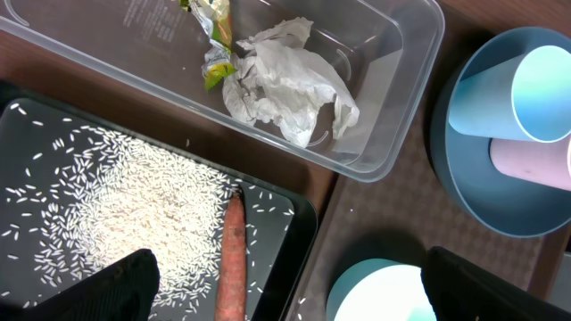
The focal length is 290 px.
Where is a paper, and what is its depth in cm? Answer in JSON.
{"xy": [286, 81], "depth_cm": 21.3}
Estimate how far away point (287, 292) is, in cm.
26.7
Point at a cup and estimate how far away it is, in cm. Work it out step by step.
Location: (510, 102)
Edges: (509, 60), (509, 138)
Size in pixels = 138 - 60 = 78 px
Physical size ≈ 6.7 cm
Distance = focal length × physical size / size in pixels = 290 × 6.7 / 78 = 24.9 cm
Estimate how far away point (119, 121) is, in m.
0.24
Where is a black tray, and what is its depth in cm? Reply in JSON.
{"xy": [280, 250], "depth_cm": 27.6}
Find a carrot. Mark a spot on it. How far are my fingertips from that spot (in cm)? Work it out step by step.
Where the fingertips would meet: pixel (284, 263), depth ≈ 9.5 cm
Carrot: pixel (230, 300), depth ≈ 24.4 cm
Forward = object depth - fingertip depth = 24.4 - 9.5 = 14.9 cm
Right of the fingertips ≈ -4.7 cm
Down from the fingertips ≈ 8.4 cm
Straight-line distance = √(forward² + right² + down²) = √(14.9² + (-4.7)² + 8.4²) = 17.7 cm
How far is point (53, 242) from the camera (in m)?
0.23
